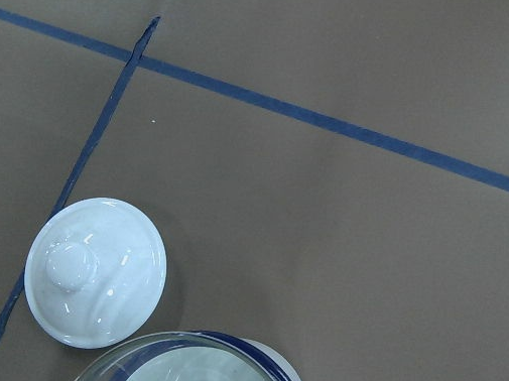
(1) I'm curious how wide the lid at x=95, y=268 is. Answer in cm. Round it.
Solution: around 10 cm
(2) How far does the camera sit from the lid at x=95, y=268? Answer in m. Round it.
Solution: around 0.31 m
